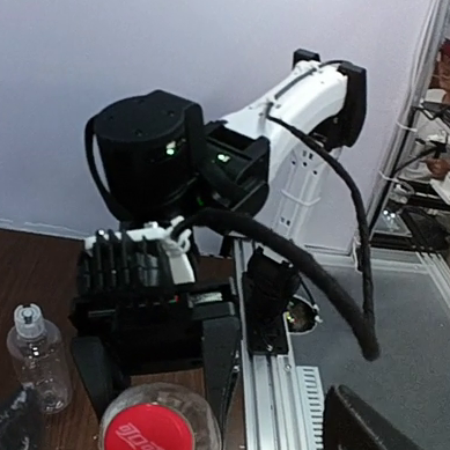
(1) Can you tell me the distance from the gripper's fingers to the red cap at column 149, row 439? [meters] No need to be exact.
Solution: 0.03 m.
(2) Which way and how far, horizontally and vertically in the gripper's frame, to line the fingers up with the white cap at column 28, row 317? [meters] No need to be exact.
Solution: Left by 0.17 m, down by 0.18 m.
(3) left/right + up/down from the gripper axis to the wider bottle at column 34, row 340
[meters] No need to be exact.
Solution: Left by 0.17 m, down by 0.21 m.
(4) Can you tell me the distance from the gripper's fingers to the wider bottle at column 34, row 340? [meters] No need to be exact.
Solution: 0.36 m.
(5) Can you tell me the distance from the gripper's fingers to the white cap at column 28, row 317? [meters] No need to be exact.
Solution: 0.35 m.
